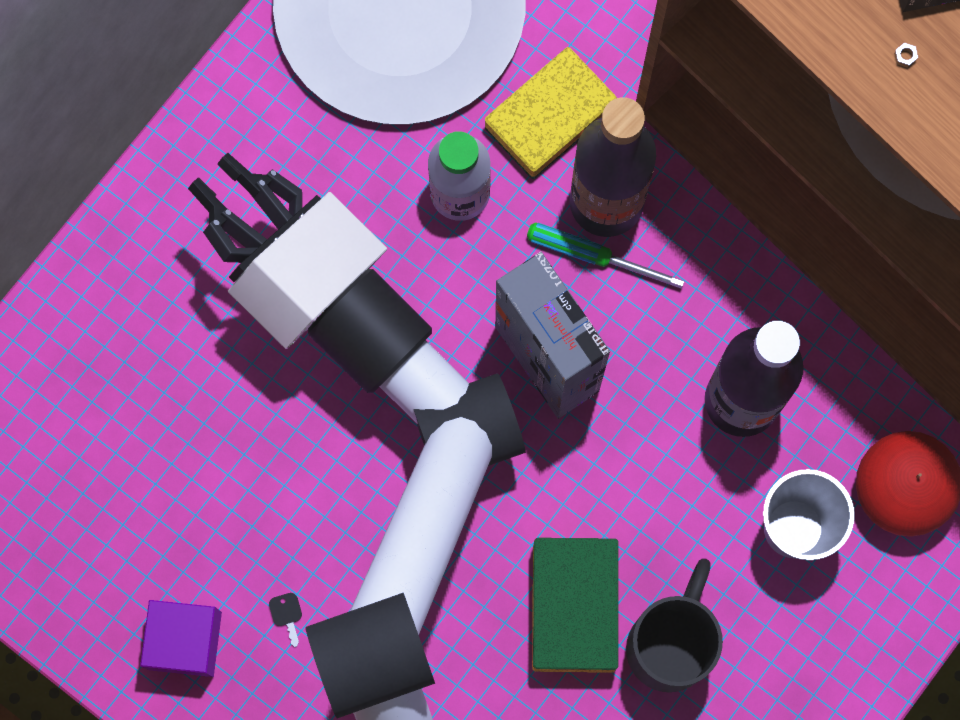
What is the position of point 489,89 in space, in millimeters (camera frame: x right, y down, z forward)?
(8, -220, 1933)

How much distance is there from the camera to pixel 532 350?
1778 mm

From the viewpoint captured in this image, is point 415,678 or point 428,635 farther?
point 428,635

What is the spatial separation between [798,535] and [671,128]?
1.121ft

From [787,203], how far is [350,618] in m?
0.548

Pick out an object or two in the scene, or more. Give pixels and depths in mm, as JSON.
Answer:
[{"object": "box", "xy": [550, 335], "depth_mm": 1722}, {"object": "bottle", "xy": [459, 176], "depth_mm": 1814}]

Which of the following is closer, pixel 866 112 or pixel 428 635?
pixel 866 112

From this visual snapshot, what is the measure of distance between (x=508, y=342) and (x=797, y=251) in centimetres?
24.3

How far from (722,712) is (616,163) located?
1.429 ft

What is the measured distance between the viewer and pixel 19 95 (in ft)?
6.675

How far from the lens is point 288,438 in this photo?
187.9 cm

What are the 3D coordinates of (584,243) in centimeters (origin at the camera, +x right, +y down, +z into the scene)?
(8.3, -9.3, 189.3)

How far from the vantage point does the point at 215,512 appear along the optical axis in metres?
1.868

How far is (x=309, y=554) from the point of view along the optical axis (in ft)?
6.109

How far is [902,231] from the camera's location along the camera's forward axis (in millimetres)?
1708

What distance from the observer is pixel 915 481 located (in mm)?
1797

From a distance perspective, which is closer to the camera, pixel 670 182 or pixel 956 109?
pixel 956 109

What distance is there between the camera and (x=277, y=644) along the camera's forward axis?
184.9 centimetres
